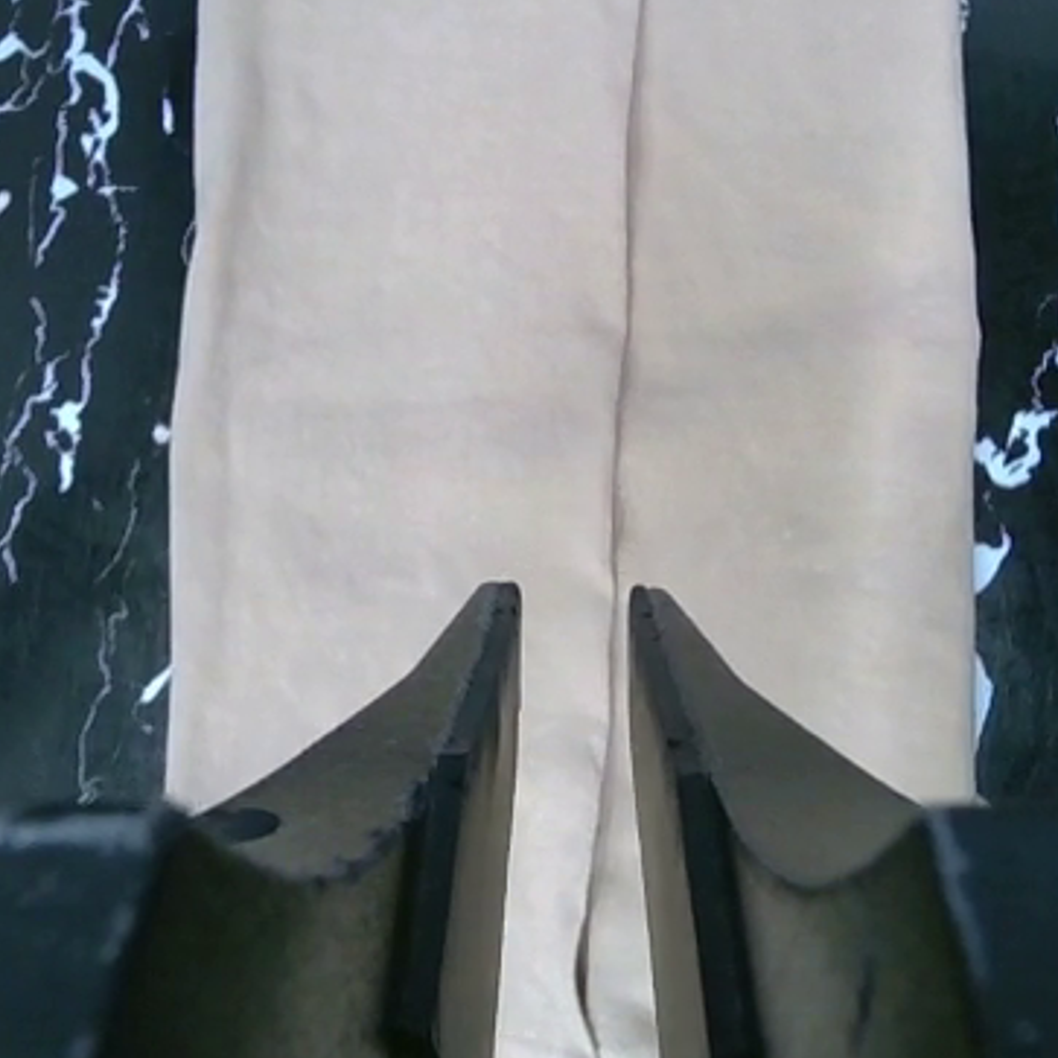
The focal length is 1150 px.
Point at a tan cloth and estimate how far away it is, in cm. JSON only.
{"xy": [418, 418], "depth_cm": 32.2}
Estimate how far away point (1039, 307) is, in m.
0.302
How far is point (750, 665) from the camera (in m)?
0.306
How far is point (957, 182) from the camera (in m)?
0.304
